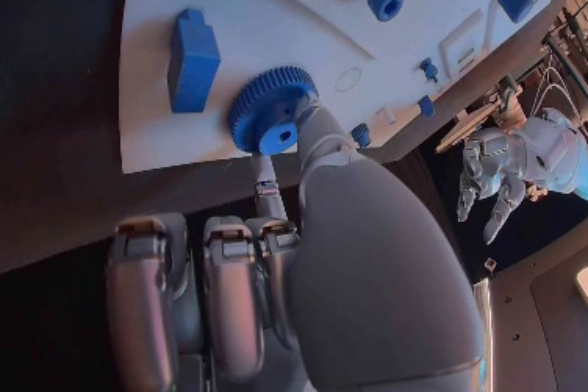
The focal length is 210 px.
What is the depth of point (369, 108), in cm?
21.6
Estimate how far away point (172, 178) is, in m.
0.13
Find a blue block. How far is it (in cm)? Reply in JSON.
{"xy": [191, 60], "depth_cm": 5.2}
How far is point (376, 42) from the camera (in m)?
0.11
